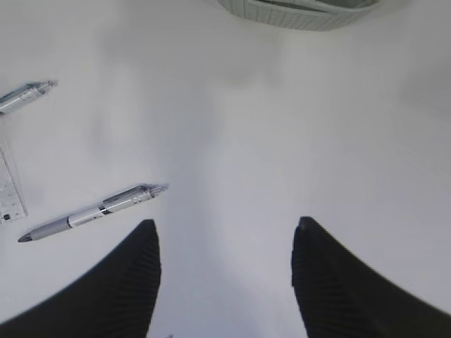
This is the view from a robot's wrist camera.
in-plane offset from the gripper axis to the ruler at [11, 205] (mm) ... 206 to the left and 115 down
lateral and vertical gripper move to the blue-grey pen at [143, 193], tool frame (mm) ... 74 to the left and 98 down
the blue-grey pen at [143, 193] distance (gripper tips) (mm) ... 228
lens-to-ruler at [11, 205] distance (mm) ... 344
